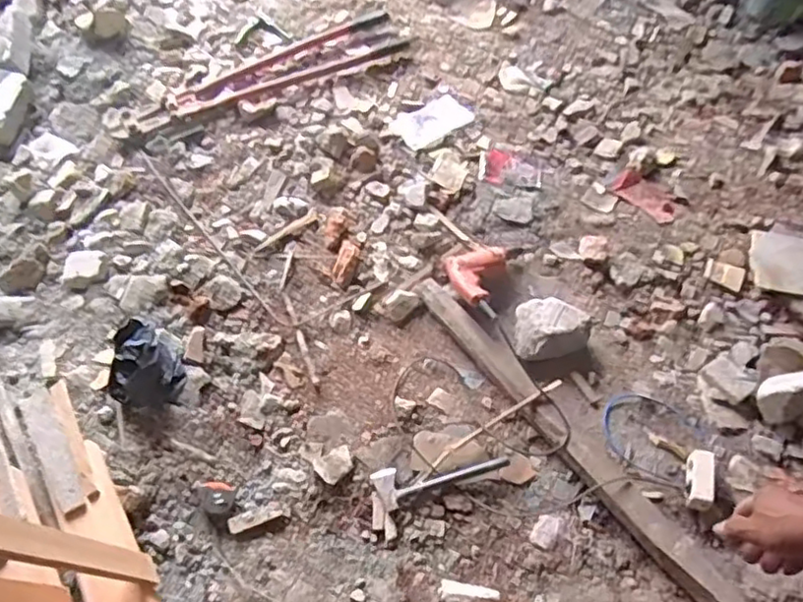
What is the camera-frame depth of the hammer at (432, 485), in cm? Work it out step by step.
Edge pixels: (370, 481), (510, 464)
Physical span parallel to the image plane ~ 29.3 cm
Span in pixels = sqrt((510 - 370)**2 + (481 - 464)**2) = 141 px
Focal length ~ 660 px
Distance = focal length * physical span / span in pixels = 660 * 29.3 / 141 = 137.1 cm
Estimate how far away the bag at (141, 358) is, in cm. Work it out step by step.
Edge pixels: (136, 318), (136, 410)
Physical span parallel to the image plane ~ 19.5 cm
Span in pixels = 410 - 318 = 92 px
Distance = focal length * physical span / span in pixels = 660 * 19.5 / 92 = 139.9 cm
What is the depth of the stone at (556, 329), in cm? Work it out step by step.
Edge pixels: (513, 329), (590, 329)
Physical span parallel to the image plane ~ 17.5 cm
Span in pixels = 590 - 513 = 77 px
Distance = focal length * physical span / span in pixels = 660 * 17.5 / 77 = 150.0 cm
